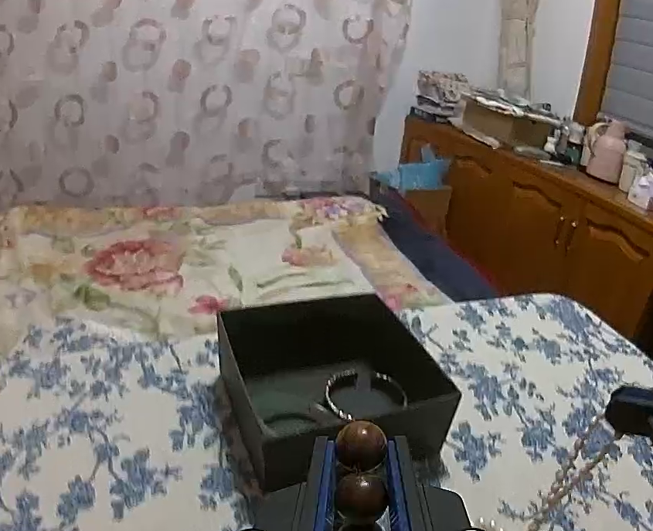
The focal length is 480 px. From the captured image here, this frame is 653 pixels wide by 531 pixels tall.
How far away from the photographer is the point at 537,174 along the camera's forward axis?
1629 mm

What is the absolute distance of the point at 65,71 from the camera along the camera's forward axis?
168.4 cm

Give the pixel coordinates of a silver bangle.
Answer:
(367, 388)

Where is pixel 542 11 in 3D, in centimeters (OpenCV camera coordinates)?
(101.8, -129.9, 193.6)

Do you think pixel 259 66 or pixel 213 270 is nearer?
pixel 213 270

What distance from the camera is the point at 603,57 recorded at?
1.711 metres

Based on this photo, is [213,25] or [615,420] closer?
[615,420]

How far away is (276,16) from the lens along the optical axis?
1.932m

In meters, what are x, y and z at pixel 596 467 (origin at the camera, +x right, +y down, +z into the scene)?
(0.206, 0.149, 0.296)

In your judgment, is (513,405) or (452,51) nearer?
(513,405)

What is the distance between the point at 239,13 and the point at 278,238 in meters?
1.209

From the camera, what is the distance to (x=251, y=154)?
2182 mm

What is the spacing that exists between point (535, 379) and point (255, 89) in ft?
6.438

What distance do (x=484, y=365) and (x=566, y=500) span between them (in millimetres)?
155

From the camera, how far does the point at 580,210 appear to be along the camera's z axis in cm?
145.5

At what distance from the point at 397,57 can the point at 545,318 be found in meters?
2.031

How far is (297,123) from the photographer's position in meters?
2.188

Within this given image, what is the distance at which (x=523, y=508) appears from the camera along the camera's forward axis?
0.263m
